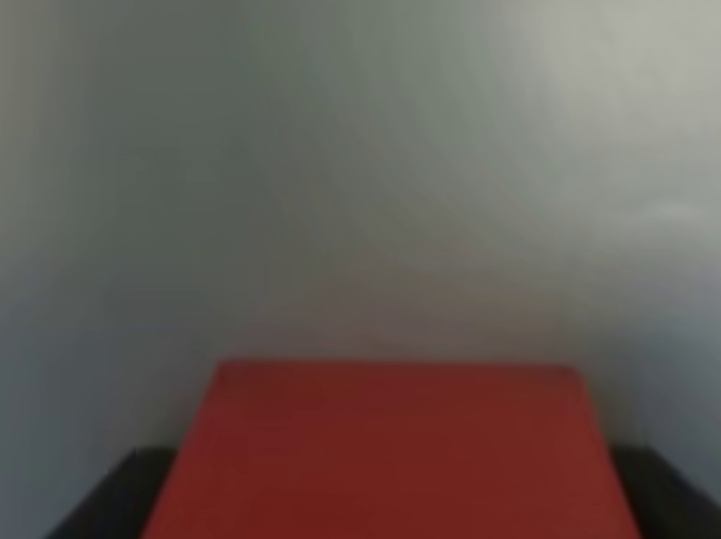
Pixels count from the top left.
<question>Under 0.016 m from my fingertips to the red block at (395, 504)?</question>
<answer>no</answer>
